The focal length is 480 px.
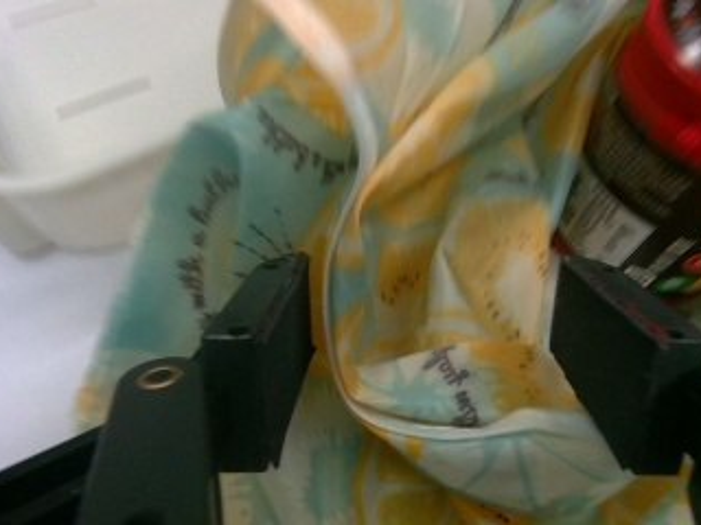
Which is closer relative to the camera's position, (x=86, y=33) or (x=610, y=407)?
(x=610, y=407)

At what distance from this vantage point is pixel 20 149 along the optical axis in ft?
0.57

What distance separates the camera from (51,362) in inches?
5.41

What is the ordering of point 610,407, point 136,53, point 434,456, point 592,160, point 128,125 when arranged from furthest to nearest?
point 136,53 > point 128,125 > point 592,160 > point 434,456 > point 610,407

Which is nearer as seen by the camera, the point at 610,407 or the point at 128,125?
the point at 610,407

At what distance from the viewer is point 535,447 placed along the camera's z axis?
0.09 m

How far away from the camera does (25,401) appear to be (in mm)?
132

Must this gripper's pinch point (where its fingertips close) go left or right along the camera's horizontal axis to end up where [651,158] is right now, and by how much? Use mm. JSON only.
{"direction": "right", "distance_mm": 52}

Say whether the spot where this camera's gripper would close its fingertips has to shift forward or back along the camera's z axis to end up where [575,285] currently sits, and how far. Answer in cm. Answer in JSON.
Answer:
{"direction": "back", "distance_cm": 2.7}

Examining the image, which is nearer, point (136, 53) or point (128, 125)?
point (128, 125)

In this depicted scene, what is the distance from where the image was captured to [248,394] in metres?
0.07

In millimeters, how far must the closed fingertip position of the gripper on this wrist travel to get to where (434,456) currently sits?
36

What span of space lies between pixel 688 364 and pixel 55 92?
21.7cm

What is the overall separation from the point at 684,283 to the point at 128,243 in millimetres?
159

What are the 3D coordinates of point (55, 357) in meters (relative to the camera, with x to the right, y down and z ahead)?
(-0.081, 0.027, 0.138)

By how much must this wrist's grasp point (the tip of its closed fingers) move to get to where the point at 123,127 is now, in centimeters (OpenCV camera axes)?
(-10.1, -5.7, 6.7)

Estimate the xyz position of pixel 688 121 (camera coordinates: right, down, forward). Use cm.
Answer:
(7.3, -3.0, 9.6)

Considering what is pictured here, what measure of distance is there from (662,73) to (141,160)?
0.414 feet

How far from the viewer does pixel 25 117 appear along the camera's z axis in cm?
18.1

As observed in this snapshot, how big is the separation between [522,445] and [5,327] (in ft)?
0.47

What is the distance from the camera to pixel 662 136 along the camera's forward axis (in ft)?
0.33

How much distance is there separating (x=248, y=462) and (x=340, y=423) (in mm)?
43

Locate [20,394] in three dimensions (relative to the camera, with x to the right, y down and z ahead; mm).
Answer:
(-87, 35, 133)

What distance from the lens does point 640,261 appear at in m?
0.12

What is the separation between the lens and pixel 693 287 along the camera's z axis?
4.62 inches

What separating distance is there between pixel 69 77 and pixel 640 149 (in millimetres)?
202

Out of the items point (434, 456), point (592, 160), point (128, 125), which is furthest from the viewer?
point (128, 125)
